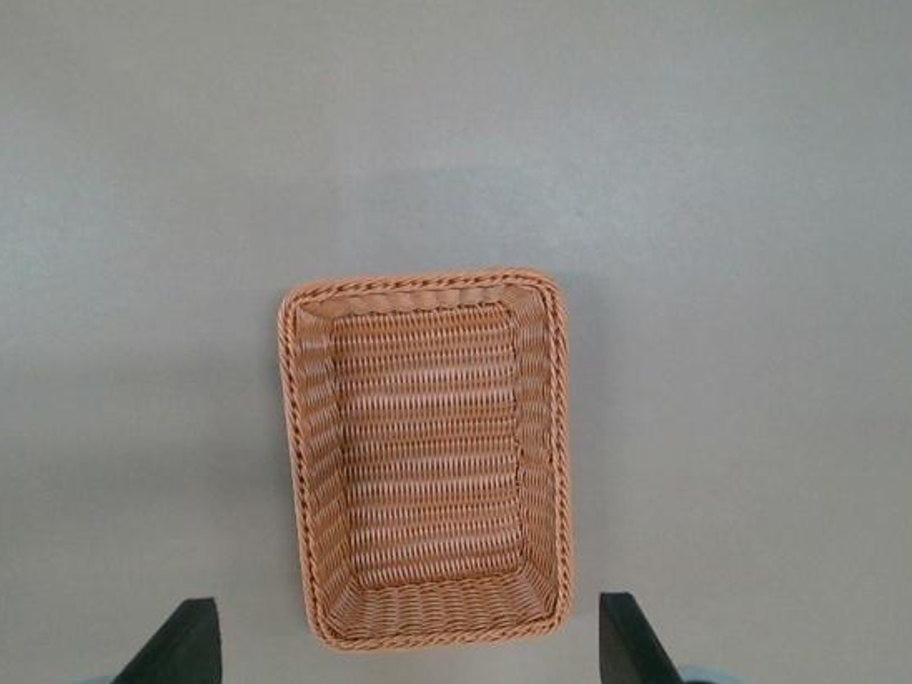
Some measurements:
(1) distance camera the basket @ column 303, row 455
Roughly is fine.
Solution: 57 cm
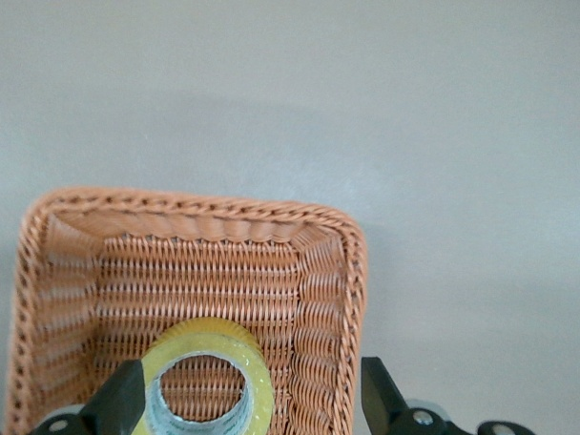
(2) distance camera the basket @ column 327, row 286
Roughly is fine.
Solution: 30 cm
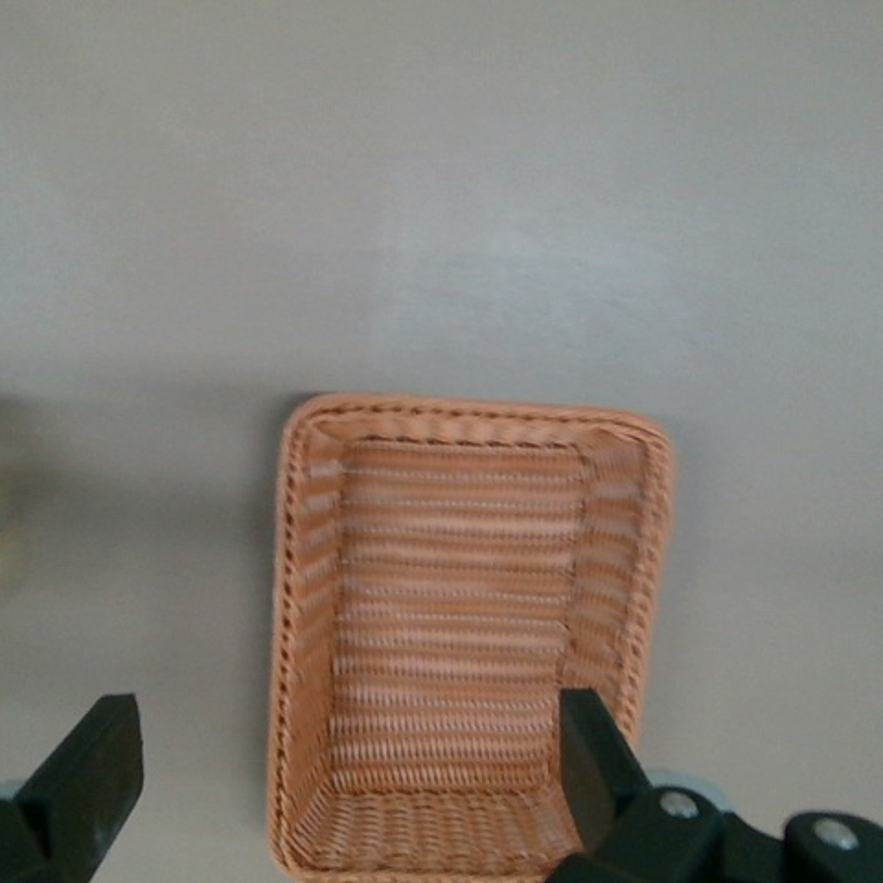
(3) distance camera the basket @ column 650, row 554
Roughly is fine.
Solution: 46 cm
